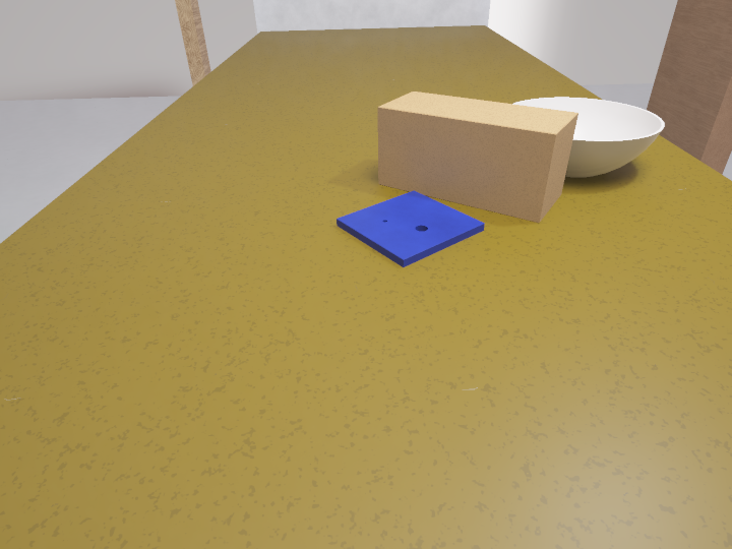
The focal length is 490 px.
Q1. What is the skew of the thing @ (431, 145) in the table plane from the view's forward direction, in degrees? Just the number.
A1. 55

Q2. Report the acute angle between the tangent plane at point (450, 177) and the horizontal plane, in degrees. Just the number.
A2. 90

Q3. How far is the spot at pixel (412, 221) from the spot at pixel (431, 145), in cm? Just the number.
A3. 10

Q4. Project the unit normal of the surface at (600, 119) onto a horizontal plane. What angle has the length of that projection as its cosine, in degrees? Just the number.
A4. 28

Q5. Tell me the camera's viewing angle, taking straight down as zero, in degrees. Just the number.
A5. 56

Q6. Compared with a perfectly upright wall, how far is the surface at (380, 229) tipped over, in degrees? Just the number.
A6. 90

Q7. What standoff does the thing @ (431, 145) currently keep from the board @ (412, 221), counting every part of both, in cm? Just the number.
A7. 1

